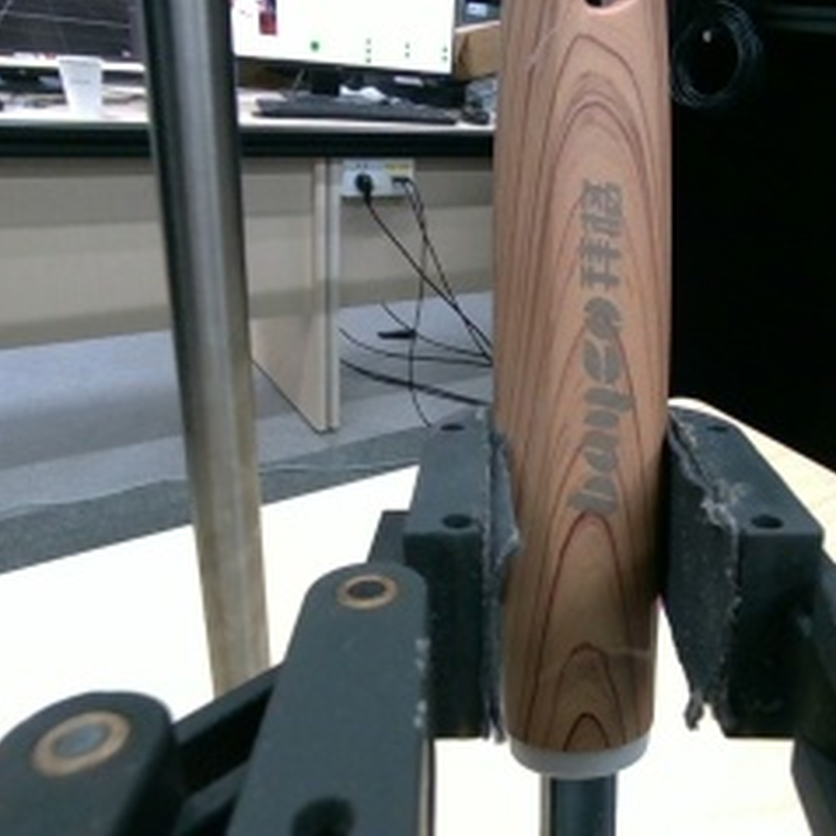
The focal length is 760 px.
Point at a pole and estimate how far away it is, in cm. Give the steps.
Position in the image: (208, 348)
Edges: (175, 345), (251, 337)
Size in pixels = √((251 - 175)² + (345 - 337)²) = 76 px
True size ≈ 1.7 cm
Distance from the camera = focal length · true size / size in pixels = 760 · 1.7 / 76 = 17.0 cm
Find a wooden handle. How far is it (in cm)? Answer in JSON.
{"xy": [582, 386], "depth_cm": 9.4}
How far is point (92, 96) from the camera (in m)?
1.433
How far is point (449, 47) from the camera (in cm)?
198.0
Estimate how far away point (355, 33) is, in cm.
184.4
